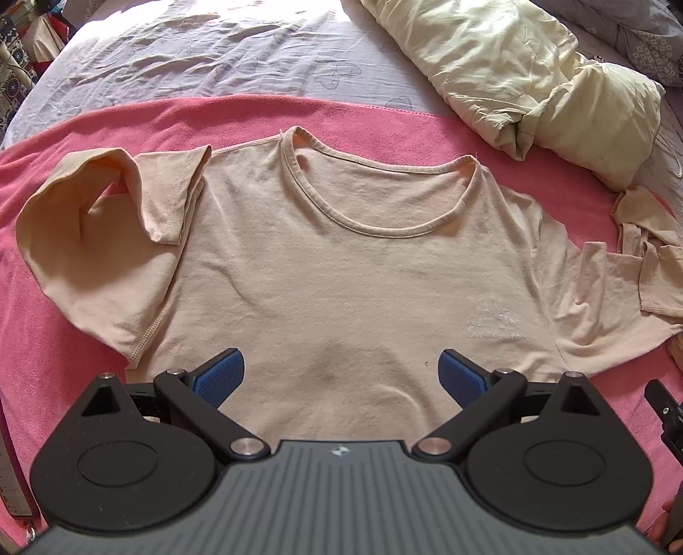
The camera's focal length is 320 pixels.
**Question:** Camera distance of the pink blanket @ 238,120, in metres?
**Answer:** About 0.273 m

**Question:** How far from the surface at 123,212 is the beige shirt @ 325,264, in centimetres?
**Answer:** About 18.9 cm

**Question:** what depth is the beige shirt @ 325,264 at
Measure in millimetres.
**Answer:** About 236 mm

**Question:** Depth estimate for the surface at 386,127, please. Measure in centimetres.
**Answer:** About 28.8 cm

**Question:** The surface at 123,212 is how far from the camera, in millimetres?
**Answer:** About 231 mm

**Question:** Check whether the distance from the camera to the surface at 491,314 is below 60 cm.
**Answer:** Yes

